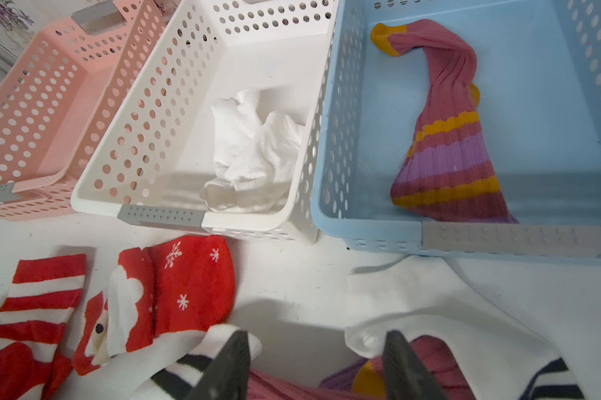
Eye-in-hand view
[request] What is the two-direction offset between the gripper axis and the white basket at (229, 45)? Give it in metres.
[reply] 0.122 m to the left, 0.055 m up
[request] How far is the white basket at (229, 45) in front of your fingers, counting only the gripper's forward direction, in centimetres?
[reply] 40.8 cm
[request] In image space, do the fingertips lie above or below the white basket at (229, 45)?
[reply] below
